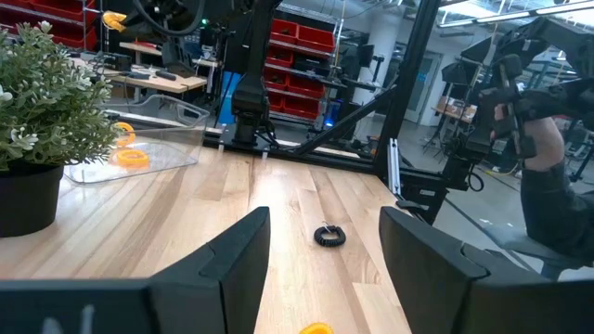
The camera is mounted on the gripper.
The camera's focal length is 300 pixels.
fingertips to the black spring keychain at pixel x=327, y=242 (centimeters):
35.0
